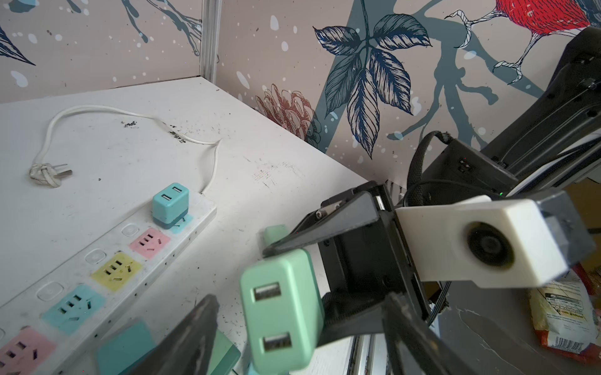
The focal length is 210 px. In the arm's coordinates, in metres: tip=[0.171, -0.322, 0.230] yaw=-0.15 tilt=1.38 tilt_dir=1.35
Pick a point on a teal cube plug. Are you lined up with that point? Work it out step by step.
Teal cube plug: pixel (170, 202)
Where the gripper would land if lowered straight down: (297, 304)
Gap right in the image ≈ -0.124 m
Gap up in the image ≈ 0.158 m
Image right, in the arm's axes = (cos(yaw), sin(yaw)) = (cos(-0.15), sin(-0.15)) = (0.989, -0.149)
Image up, in the arm's axes = (-sin(yaw), cos(yaw)) = (0.149, 0.989)
Move = gap right × image right + gap up × image up = -0.124 × (0.989, -0.149) + 0.158 × (0.149, 0.989) = (-0.099, 0.175) m
New position = tip + move = (0.171, -0.322) + (-0.099, 0.175) = (0.072, -0.147) m
Distance to move = √((-0.099)² + 0.175²) = 0.201 m
Lined up (within 0.02 m)? 0.201 ≥ 0.02, so no
